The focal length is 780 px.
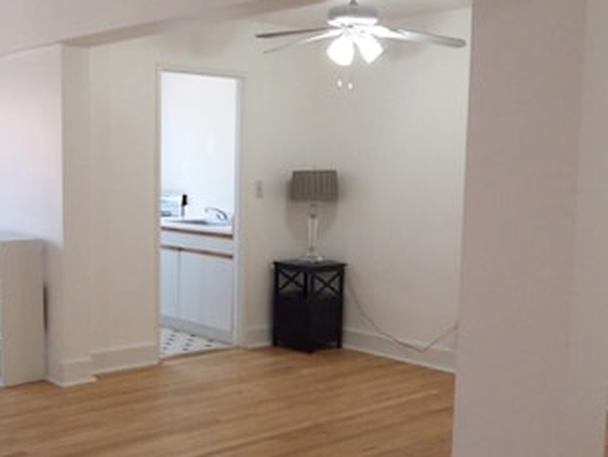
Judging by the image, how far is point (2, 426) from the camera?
14.1 ft

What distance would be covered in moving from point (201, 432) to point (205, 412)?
35 cm

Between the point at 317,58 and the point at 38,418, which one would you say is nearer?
the point at 38,418

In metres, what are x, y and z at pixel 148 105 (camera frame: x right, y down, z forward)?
(-1.16, -0.92, 5.72)

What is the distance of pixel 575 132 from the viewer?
2807 mm

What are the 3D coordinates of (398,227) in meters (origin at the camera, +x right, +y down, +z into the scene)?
(0.72, -0.01, 6.29)

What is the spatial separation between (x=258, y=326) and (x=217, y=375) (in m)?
1.03

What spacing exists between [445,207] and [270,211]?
56.3 inches

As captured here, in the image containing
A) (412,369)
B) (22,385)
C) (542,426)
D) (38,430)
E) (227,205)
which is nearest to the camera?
(542,426)

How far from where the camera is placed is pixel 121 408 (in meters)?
4.74

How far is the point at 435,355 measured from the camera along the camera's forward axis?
6086 millimetres

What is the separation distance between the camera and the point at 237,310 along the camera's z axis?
253 inches

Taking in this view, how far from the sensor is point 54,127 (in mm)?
5079

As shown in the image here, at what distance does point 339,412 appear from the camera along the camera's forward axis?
16.1 ft

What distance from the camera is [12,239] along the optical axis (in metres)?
5.14

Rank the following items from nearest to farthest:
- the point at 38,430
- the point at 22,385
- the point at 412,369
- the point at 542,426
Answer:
the point at 542,426 → the point at 38,430 → the point at 22,385 → the point at 412,369

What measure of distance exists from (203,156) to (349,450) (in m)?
3.85

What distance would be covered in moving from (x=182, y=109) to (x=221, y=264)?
6.18 feet

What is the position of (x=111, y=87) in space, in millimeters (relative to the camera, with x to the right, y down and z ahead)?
(-1389, -1017, 5489)

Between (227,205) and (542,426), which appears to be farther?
(227,205)

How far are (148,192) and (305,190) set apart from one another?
136 cm

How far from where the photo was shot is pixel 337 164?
21.8 ft

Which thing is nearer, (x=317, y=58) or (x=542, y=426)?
(x=542, y=426)
